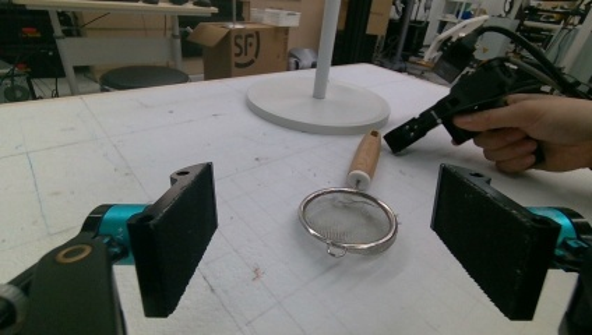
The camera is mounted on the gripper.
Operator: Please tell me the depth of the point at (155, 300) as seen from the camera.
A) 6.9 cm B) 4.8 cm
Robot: A
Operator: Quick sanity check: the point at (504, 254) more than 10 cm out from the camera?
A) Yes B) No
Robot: B
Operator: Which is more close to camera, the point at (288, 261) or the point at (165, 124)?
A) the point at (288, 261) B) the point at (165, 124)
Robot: A
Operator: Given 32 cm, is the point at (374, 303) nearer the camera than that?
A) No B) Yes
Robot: B
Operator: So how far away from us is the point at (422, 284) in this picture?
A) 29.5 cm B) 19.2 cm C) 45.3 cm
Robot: B
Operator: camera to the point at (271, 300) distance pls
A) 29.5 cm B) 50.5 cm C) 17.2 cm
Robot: C
